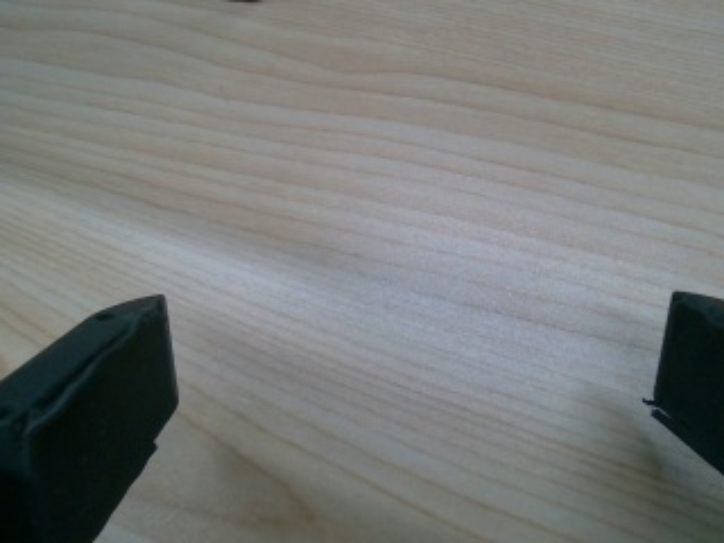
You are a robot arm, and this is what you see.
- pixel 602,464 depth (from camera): 10 cm
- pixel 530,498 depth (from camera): 9 cm
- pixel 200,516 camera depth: 10 cm
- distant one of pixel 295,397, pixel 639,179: pixel 639,179
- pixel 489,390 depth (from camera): 11 cm
